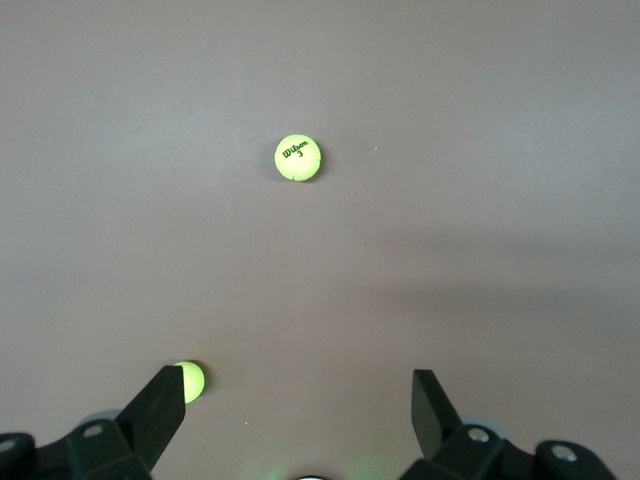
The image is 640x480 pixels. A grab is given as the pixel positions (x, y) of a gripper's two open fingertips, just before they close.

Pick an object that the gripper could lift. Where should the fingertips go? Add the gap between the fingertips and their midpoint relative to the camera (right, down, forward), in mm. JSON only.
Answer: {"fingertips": [[283, 183], [314, 134]], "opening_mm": 87, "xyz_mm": [-37, -130, 590]}

